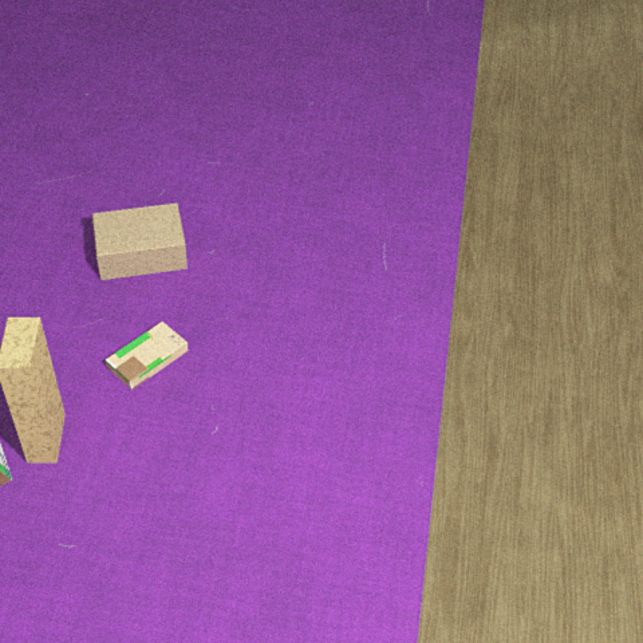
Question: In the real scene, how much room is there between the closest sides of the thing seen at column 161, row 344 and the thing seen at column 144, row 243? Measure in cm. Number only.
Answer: 6

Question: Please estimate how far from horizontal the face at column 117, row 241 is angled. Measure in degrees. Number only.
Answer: 0

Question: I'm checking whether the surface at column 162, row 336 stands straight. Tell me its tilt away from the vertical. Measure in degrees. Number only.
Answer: 90

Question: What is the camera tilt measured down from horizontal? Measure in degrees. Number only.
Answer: 48

